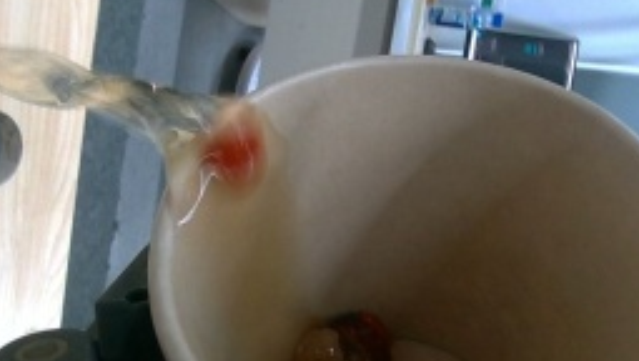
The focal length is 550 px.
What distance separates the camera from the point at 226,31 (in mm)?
1966

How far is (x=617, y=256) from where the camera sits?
3.28 inches

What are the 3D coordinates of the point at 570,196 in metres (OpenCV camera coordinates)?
(0.044, 0.003, 0.092)

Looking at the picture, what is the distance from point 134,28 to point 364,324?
58.21 inches

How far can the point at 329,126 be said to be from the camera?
0.321 ft

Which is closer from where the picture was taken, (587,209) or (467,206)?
(587,209)

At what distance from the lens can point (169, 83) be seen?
5.435ft

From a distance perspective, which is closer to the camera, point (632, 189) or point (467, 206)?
point (632, 189)

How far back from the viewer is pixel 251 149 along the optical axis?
3.54 inches

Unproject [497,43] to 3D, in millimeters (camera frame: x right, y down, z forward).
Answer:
(575, -439, 1733)

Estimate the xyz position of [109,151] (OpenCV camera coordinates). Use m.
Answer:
(-0.536, -0.072, 1.440)

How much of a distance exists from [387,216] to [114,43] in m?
1.42

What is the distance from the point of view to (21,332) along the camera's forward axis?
0.41 m

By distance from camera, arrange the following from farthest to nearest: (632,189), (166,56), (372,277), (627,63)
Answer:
(627,63), (166,56), (372,277), (632,189)

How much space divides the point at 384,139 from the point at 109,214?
4.893 ft

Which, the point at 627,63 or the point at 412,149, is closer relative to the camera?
the point at 412,149

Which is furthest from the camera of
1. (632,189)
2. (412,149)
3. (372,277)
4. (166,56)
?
(166,56)

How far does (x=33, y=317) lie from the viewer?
42.3 centimetres

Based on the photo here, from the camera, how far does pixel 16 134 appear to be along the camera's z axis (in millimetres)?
382

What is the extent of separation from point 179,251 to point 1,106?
1.151 feet

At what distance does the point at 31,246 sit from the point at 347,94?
1.263ft

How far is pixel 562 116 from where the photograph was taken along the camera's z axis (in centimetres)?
9.0

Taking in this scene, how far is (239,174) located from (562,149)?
0.180 ft
